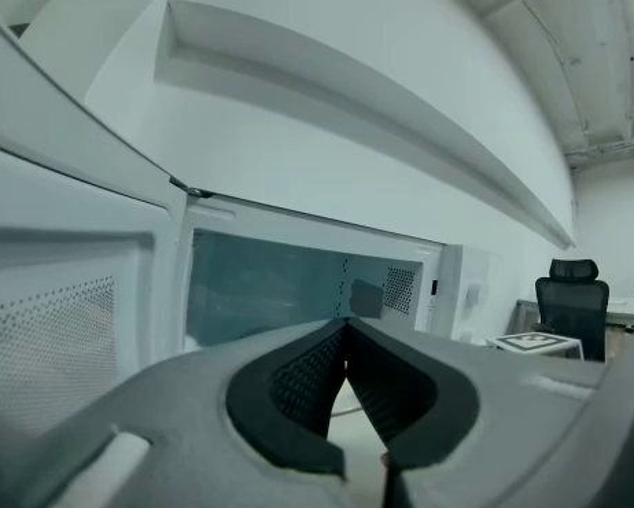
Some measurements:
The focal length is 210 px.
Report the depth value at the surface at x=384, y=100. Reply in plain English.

About 533 millimetres.

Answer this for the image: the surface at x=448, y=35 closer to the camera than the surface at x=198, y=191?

nope

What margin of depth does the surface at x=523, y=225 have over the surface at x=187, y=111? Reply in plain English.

709 millimetres more distance.

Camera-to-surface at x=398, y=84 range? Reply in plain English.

I'd estimate 445 millimetres.

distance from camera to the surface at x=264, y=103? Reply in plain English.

Maybe 485 millimetres.

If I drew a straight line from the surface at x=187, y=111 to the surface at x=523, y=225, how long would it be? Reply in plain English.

~2084 millimetres

